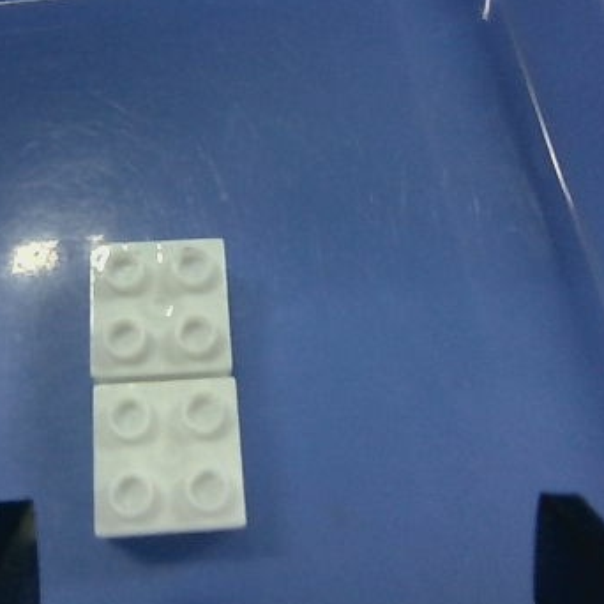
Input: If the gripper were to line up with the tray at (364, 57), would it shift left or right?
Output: right
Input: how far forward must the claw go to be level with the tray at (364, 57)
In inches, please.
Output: approx. 3.5 in
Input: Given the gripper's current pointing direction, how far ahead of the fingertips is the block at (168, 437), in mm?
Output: approx. 20 mm
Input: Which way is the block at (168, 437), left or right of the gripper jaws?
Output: left
